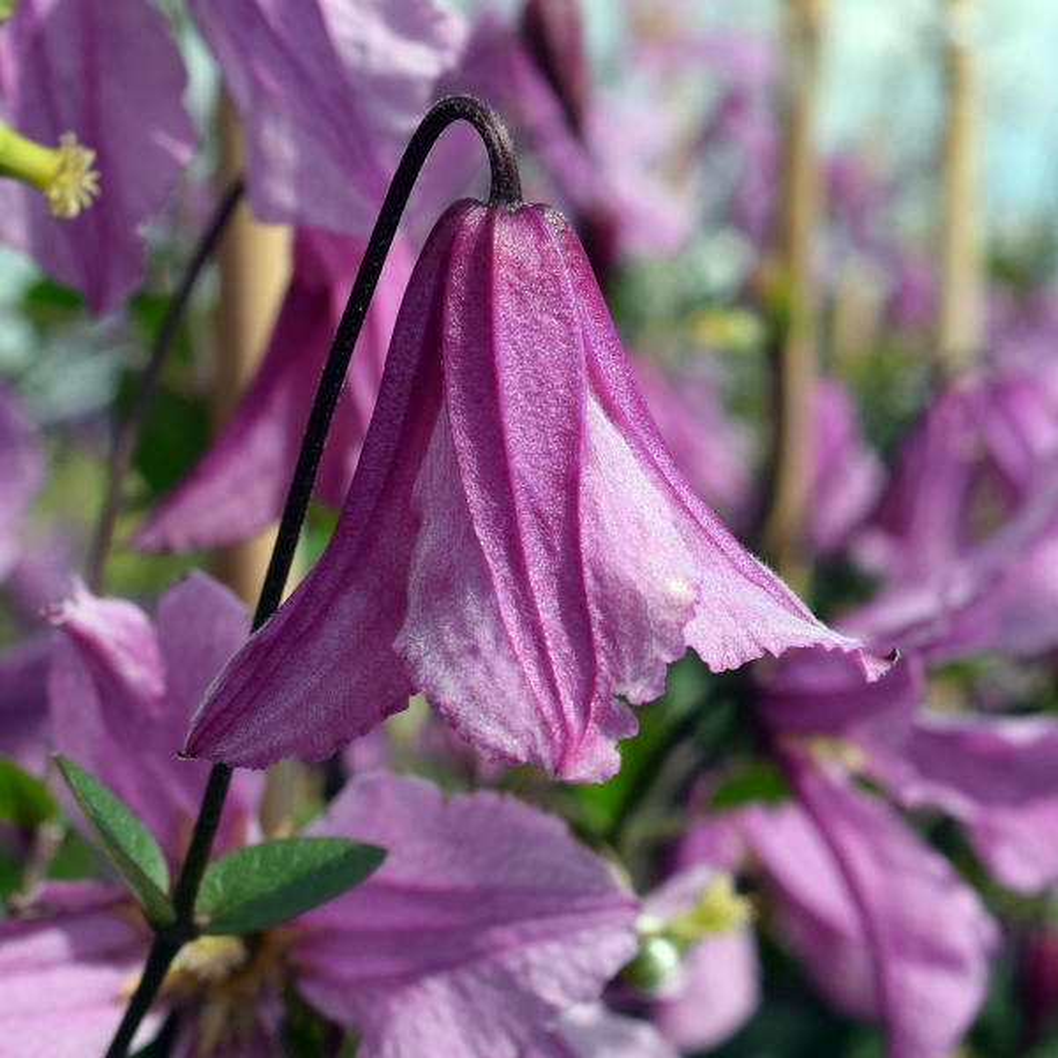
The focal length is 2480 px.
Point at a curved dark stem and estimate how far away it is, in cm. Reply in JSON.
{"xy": [305, 476], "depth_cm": 21.4}
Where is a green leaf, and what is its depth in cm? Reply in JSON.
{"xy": [281, 880], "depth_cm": 23.1}
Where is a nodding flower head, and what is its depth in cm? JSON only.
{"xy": [505, 535], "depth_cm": 20.7}
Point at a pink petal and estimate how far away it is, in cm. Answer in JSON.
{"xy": [346, 577], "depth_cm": 21.1}
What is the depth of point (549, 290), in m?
0.21
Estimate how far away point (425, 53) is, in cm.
25.0
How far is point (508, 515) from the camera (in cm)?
20.7
